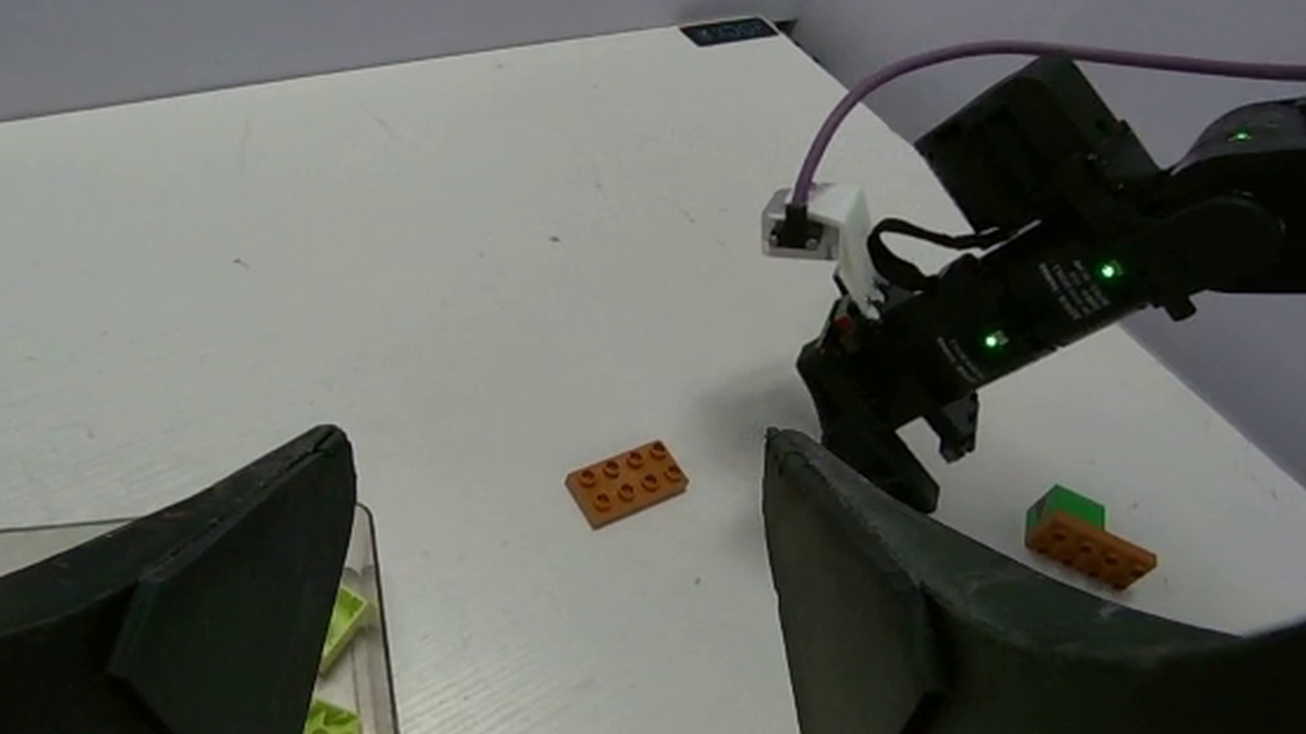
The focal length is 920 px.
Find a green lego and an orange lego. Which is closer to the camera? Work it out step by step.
Green lego: pixel (331, 730), depth ≈ 39.2 cm
Orange lego: pixel (622, 484), depth ≈ 50.5 cm
Depths: 39.2 < 50.5
Answer: green lego
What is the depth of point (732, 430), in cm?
56.4
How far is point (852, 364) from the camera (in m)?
0.447
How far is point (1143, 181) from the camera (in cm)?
36.1
